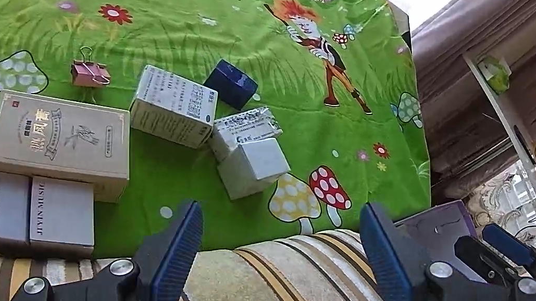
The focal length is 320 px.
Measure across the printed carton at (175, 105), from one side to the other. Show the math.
Actual size: about 5.5 cm
Edge pixels: (164, 138), (185, 78)
Size in pixels = sqrt((185 - 164)^2 + (138 - 78)^2) = 64 px
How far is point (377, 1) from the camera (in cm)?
61.7
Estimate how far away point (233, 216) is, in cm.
26.9
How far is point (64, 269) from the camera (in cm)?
13.8
